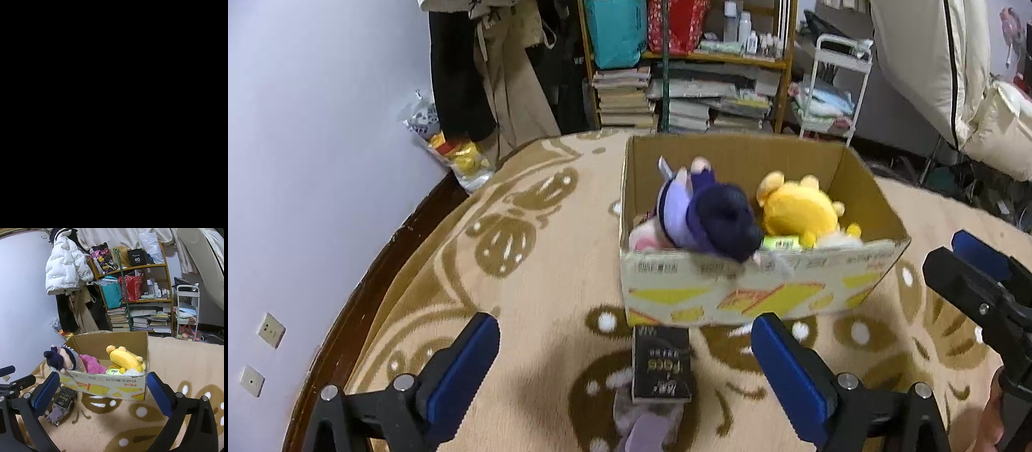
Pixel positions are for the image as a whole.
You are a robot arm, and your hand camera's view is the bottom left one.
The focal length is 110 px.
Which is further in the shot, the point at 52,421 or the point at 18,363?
the point at 18,363

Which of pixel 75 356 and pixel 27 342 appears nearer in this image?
pixel 75 356

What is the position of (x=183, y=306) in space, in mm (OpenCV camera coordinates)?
(622, -289, 734)

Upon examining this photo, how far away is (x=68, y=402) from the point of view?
0.776 feet

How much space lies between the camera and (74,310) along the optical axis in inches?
41.87

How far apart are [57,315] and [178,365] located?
132.1 cm

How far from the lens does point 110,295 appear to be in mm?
950

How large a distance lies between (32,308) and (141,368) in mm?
1241

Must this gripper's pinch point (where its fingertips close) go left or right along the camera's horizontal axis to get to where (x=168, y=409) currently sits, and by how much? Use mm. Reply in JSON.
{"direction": "right", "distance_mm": 53}

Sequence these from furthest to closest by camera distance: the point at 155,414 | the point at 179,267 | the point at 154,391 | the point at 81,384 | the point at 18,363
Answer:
the point at 18,363, the point at 179,267, the point at 81,384, the point at 155,414, the point at 154,391

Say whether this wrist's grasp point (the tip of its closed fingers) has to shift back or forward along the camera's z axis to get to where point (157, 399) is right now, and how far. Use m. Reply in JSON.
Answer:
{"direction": "back", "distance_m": 0.051}

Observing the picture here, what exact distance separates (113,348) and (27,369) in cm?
119.4

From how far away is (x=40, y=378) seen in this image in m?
0.381

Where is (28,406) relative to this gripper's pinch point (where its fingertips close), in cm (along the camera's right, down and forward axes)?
(-4.6, 0.6, -8.4)

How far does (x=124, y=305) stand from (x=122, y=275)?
0.312 m

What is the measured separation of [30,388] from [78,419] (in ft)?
0.915

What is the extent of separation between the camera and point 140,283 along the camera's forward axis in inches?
34.06

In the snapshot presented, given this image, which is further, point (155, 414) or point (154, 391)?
point (155, 414)

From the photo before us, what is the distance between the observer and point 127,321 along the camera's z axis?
42.96 inches

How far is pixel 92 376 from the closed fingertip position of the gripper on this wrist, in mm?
77

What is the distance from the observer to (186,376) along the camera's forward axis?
0.240m

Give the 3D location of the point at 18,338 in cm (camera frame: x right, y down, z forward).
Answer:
(-99.2, -2.3, 80.7)

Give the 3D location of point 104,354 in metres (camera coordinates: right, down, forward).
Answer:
(-0.025, 0.051, 0.359)

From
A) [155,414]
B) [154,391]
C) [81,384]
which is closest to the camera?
[154,391]

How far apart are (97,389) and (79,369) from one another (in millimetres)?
66

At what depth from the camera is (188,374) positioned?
9.41 inches

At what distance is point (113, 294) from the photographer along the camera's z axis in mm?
941
